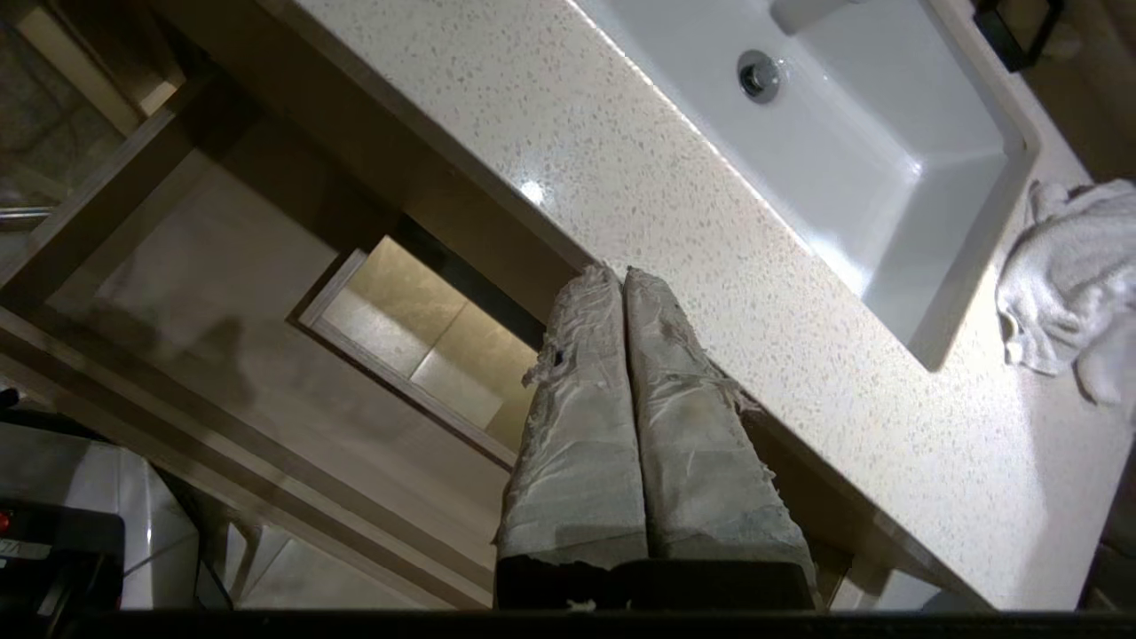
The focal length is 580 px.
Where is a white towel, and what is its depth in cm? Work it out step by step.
Pixel: (1075, 277)
Endpoints: (1065, 188), (1065, 370)
Size in the image = 370 - 188 = 182 px
Actual size ≈ 17.3 cm
Depth = focal length * actual size / size in the image = 580 * 17.3 / 182 = 55.1 cm
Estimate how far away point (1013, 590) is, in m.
0.514
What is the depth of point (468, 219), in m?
0.491
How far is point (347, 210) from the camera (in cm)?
79.2
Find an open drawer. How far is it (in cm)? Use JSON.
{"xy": [206, 294], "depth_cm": 72.4}
